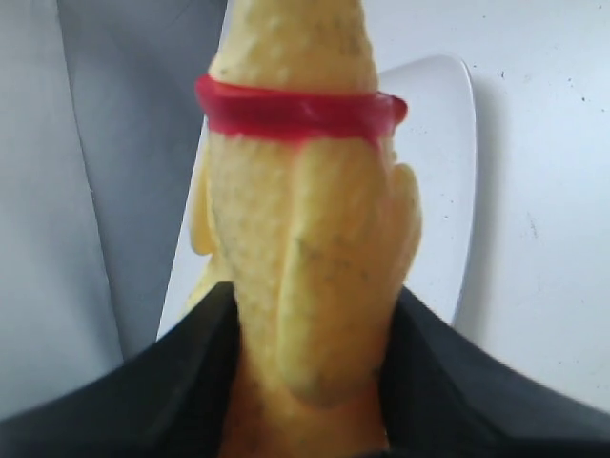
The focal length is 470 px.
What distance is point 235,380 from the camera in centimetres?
10.1

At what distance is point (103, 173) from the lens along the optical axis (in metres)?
0.766

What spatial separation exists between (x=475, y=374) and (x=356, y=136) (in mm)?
45

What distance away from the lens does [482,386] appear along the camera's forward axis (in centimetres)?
6.9

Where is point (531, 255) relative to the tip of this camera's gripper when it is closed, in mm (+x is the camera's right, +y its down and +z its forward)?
(125, -5, 144)

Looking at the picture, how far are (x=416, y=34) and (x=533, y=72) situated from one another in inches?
4.39

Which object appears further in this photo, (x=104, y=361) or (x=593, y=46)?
(x=104, y=361)

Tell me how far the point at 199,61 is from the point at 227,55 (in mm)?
842

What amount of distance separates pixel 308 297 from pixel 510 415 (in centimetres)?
3.8

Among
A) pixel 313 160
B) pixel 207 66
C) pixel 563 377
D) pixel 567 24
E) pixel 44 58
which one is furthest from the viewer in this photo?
pixel 207 66

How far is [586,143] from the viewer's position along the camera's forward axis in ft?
0.837

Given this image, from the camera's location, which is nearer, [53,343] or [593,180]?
[593,180]

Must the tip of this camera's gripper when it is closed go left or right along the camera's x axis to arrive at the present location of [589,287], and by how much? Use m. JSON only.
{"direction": "right", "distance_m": 0.142}

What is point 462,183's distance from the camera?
30.1cm

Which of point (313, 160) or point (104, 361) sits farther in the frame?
point (104, 361)

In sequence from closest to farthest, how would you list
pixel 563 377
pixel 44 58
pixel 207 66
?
pixel 563 377 → pixel 44 58 → pixel 207 66

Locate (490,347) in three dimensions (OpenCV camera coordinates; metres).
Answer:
(0.107, 0.080, 0.270)

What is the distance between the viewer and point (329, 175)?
8.5 cm

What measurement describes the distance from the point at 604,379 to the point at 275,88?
22.8 centimetres

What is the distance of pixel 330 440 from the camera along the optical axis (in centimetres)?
9.4

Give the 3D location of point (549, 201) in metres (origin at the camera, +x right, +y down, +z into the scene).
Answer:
(0.136, -0.003, 0.263)

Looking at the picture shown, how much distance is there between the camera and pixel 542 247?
0.852ft

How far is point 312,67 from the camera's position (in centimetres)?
8.6

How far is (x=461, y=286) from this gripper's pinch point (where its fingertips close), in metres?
0.193

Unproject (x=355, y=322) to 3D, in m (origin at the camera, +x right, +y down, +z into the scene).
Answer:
(0.010, 0.022, 0.090)

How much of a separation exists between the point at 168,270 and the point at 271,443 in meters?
0.794

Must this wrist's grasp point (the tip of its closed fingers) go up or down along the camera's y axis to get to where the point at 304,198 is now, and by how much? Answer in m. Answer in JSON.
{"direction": "up", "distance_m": 0.033}
